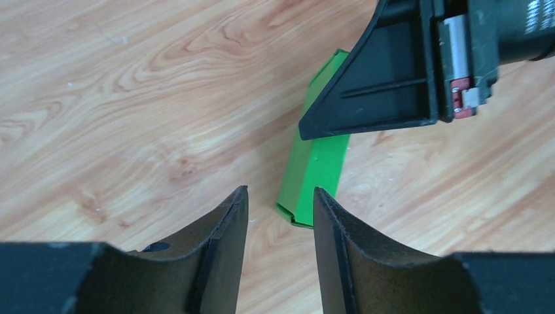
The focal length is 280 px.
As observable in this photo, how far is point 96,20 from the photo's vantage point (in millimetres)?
265

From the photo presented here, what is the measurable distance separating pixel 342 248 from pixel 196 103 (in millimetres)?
229

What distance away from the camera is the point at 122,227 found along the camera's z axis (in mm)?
256

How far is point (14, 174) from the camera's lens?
0.250m

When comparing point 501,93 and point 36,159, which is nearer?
point 36,159

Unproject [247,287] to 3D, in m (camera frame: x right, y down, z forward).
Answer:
(-0.033, 0.119, 0.263)

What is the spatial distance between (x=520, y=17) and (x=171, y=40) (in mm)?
264

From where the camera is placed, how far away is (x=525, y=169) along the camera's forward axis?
0.978 feet

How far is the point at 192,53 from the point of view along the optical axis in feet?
0.893

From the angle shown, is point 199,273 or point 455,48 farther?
point 455,48

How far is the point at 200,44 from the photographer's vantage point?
10.77 inches

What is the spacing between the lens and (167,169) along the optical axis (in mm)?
263

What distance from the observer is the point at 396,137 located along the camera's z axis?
11.29 inches

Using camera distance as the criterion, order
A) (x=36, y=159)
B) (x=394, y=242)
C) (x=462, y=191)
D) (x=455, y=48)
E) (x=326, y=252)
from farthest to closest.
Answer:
(x=462, y=191) → (x=36, y=159) → (x=455, y=48) → (x=326, y=252) → (x=394, y=242)

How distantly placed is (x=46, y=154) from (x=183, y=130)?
12.4cm

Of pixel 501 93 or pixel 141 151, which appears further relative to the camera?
pixel 501 93

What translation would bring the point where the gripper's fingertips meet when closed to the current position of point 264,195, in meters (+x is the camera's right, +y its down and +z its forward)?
(-0.016, 0.016, 0.121)

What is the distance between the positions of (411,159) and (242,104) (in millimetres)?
179

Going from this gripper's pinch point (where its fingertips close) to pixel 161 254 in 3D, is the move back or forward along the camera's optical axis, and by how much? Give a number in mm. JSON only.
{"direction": "back", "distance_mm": 88}

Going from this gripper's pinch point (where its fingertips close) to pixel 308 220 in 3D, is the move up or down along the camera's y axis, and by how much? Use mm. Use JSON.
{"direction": "down", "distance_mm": 24}

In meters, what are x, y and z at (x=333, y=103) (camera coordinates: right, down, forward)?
(0.031, -0.035, 0.173)

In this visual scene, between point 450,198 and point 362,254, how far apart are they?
272 millimetres

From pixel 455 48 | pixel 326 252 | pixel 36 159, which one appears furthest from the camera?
pixel 36 159

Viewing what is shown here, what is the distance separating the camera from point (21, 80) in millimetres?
256

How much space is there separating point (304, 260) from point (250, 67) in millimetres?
194

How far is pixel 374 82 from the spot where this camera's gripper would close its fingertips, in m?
0.083

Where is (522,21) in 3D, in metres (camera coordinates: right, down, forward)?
(0.111, -0.064, 0.130)
